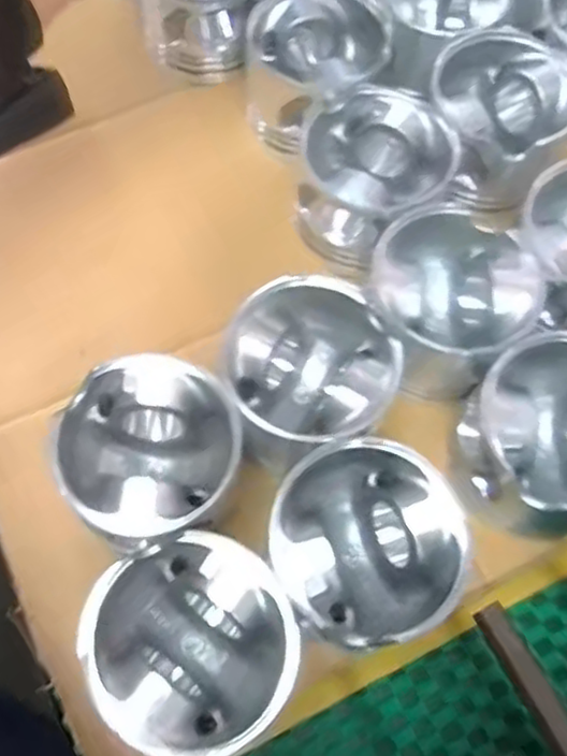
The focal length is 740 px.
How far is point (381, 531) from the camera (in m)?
0.32
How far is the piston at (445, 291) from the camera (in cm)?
41.5
